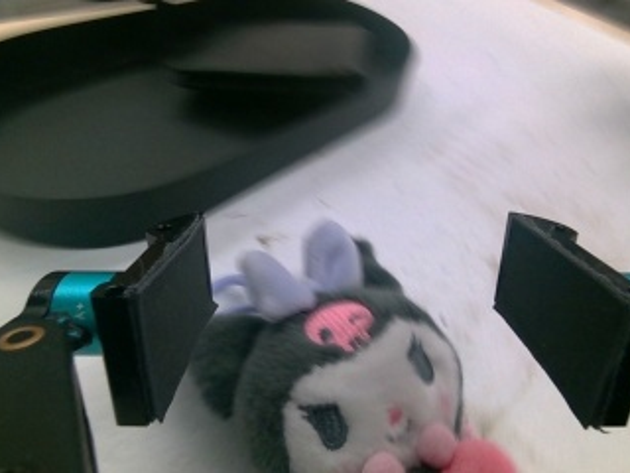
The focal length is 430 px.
the plush toy located at (x=343, y=393)/pixel (x=245, y=239) closer to camera	plush toy located at (x=343, y=393)
closest between pixel (x=404, y=233) and pixel (x=201, y=20)	pixel (x=404, y=233)
estimated depth of pixel (x=489, y=357) (inches)	7.0
sensor-to-pixel (x=347, y=46) distance (inches)	10.8
more distant of pixel (x=341, y=46) / pixel (x=266, y=170)	pixel (x=341, y=46)
